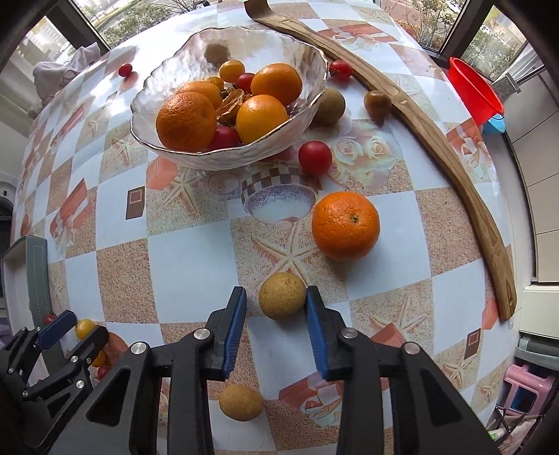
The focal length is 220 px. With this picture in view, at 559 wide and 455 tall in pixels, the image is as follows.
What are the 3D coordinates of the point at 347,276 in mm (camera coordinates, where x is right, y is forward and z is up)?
(46, 127, -23)

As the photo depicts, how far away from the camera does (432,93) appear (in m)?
0.135

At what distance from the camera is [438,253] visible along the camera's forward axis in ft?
0.403

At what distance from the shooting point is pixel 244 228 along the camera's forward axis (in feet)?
0.444

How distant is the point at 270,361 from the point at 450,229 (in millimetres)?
163

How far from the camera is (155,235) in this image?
0.457ft

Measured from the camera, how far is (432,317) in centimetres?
11.8

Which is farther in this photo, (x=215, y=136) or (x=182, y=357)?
(x=215, y=136)

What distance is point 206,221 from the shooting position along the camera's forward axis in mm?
138

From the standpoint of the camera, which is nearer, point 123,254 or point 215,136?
point 215,136

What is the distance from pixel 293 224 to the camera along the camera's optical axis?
133 millimetres

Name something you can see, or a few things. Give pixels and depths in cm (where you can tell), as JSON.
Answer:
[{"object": "red funnel", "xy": [473, 91]}, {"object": "orange", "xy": [345, 225], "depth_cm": 9.9}, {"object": "glass bowl", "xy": [168, 70]}, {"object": "tan longan", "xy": [282, 295], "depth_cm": 10.9}]

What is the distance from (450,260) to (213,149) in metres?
0.184

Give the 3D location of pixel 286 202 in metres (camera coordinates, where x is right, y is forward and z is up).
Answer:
(0.008, 0.135, 0.023)

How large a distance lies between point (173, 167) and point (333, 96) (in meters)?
0.128

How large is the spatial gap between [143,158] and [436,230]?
0.240 metres

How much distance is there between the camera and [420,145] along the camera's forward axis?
133mm

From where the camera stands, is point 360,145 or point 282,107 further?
point 360,145
